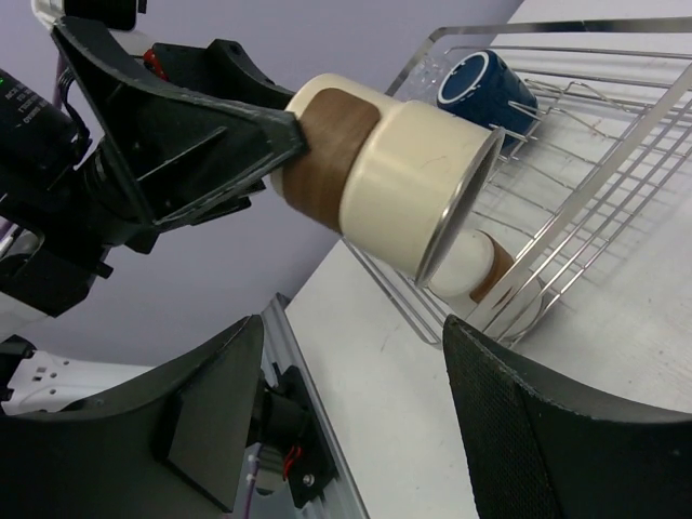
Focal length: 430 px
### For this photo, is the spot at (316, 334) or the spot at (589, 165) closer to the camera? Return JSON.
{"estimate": "spot at (589, 165)"}

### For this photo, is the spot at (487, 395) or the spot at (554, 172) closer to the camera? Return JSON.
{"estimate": "spot at (487, 395)"}

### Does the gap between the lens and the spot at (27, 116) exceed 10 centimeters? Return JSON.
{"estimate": true}

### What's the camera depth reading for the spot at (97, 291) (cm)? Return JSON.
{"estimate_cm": 68.2}

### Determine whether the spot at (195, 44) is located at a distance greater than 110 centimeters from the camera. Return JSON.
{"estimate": false}

